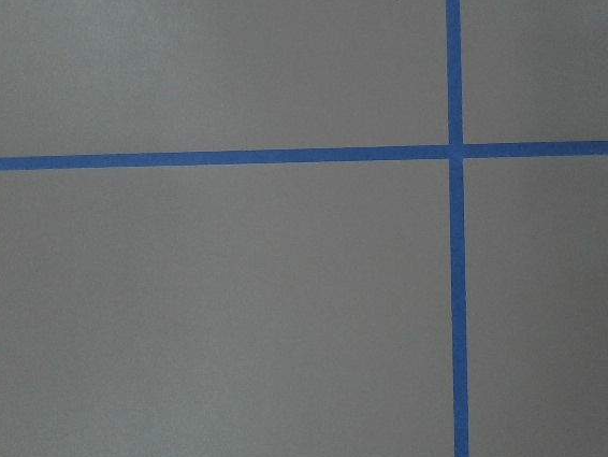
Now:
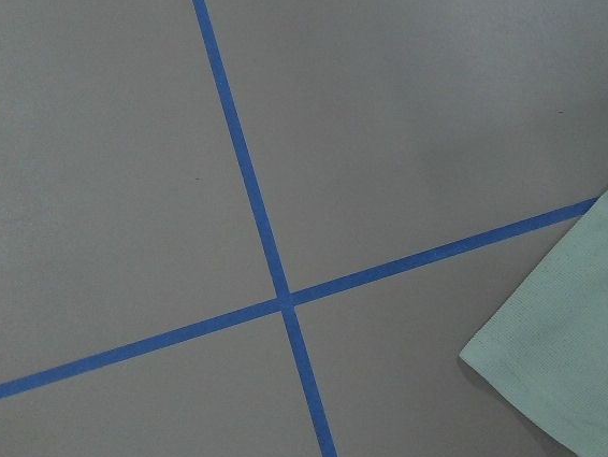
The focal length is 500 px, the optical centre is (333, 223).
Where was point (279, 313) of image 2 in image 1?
[447, 160]
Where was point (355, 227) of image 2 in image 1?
[553, 93]
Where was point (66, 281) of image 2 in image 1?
[243, 71]
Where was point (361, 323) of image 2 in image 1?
[529, 194]
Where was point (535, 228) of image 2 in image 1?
out of view
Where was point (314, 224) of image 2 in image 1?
[509, 78]
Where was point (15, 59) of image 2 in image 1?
out of view
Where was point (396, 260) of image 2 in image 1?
[588, 141]
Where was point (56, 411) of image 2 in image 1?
[212, 192]
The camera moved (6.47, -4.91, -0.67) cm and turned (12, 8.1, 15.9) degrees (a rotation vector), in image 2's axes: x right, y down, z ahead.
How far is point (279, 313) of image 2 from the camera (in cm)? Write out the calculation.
In image 1: (447, 160)
Lens distortion: small
Corrected for the turn = (447, 160) rotated by (-12, -8.1, -15.9) degrees = (368, 246)
Shift in x = 368 - 279 = 89 px
Pixels from centre = 368 - 333 = 35 px
Depth = (focal length * move right - pixels from centre * move ahead) / shift = (500 * 6.47 - 35 * (-0.67)) / 89 = (3235 - (-23.45)) / 89 = 3258.45 / 89 = 36.6 cm
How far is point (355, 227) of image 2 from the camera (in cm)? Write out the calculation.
In image 1: (553, 93)
Lens distortion: small
Corrected for the turn = (553, 93) rotated by (-12, -8.1, -15.9) degrees = (441, 162)
Shift in x = 441 - 355 = 86 px
Pixels from centre = 441 - 333 = 108 px
Depth = (focal length * move right - pixels from centre * move ahead) / shift = (500 * 6.47 - 108 * (-0.67)) / 86 = (3235 - (-72.36)) / 86 = 3307.36 / 86 = 38.5 cm
